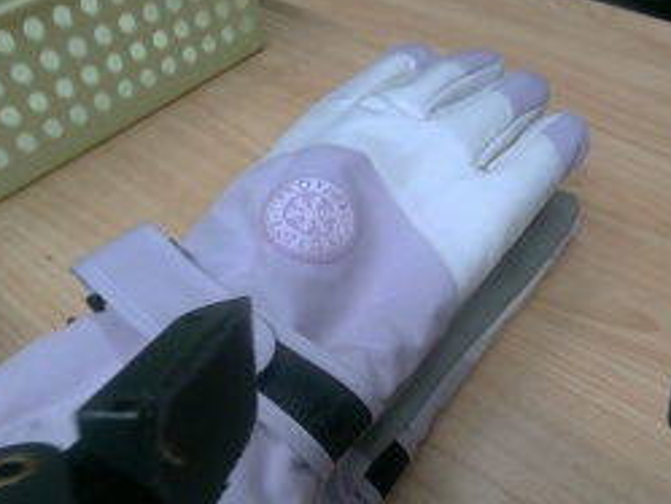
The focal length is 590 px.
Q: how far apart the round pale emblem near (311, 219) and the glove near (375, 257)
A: I'd say 2.3 centimeters.
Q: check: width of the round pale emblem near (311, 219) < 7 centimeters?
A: yes
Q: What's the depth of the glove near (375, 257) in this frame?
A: Maybe 18.2 centimeters.
